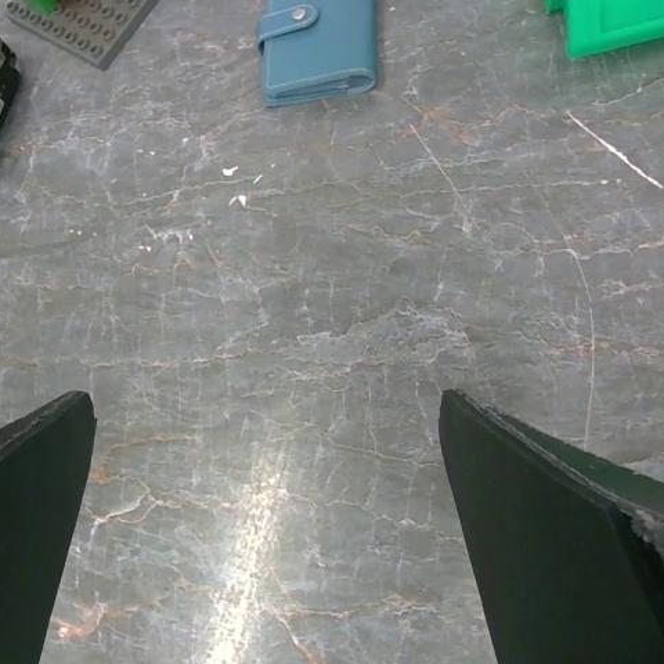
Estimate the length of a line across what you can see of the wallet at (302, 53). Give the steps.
True span ~ 7.6 cm
Edges: (262, 53), (375, 53)
Span in the image = 375 - 262 = 113 px
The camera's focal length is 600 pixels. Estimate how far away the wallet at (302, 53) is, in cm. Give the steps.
Depth = focal length * true span / span in the image = 600 * 7.6 / 113 = 40.4 cm
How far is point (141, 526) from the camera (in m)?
0.355
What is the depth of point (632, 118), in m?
0.331
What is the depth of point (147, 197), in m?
0.418
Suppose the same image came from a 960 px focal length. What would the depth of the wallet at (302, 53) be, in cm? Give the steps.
Depth = focal length * true span / span in the image = 960 * 7.6 / 113 = 64.6 cm
